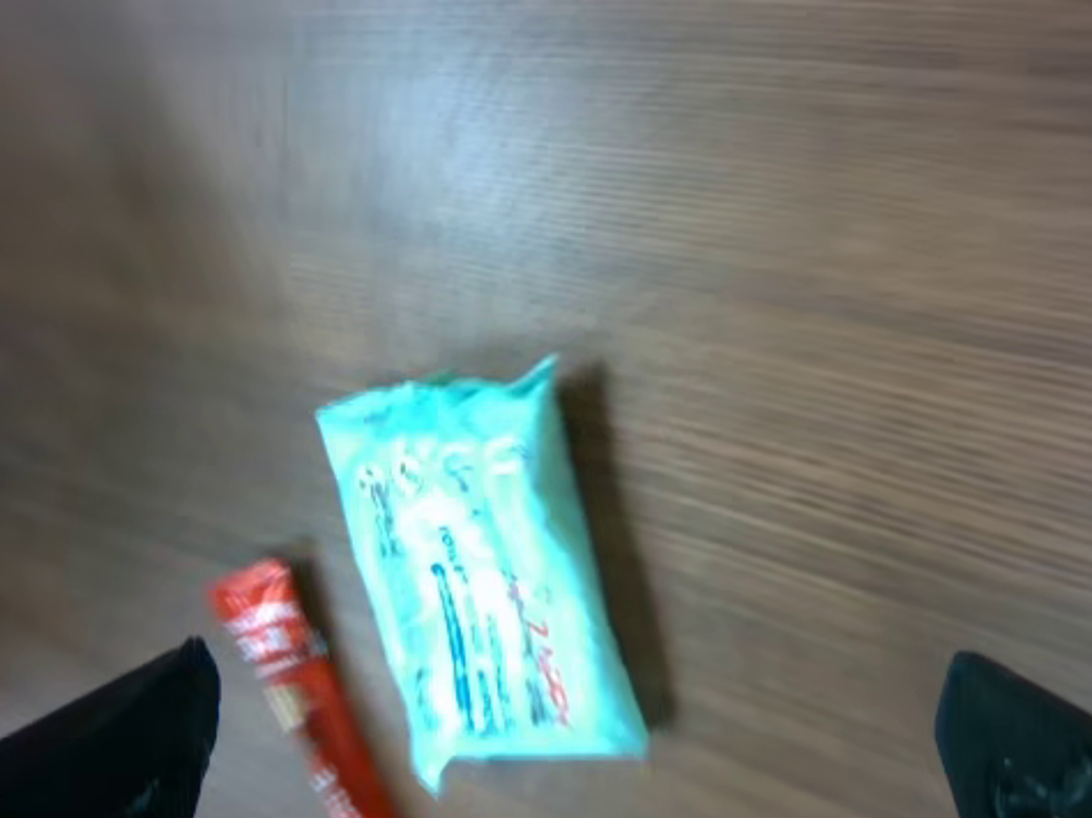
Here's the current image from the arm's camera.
- Which sits in front relative to the camera, the red stick sachet at column 254, row 597 or the packet at column 450, row 459?
- The packet.
- Longest visible extent of the packet at column 450, row 459?
- Approx. 110 mm.
